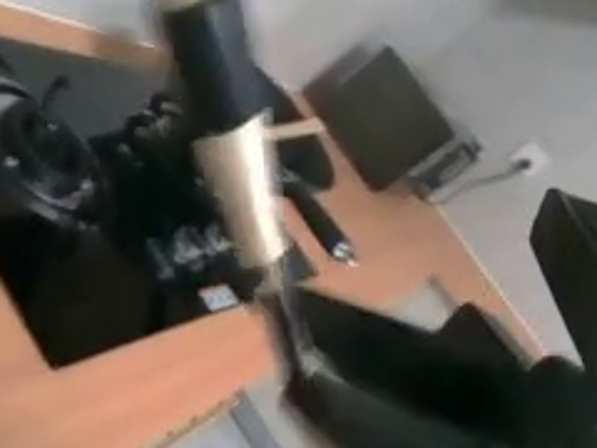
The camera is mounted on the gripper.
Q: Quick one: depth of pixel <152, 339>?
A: Approx. 80.3 cm.
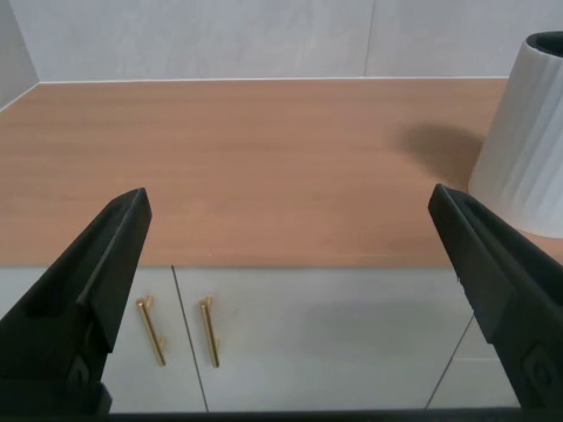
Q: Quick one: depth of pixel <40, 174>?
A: Approx. 55.8 cm.
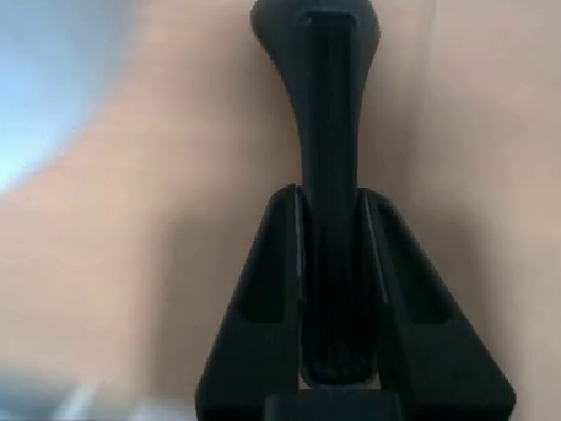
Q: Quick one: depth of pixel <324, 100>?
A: Approx. 11.9 cm.
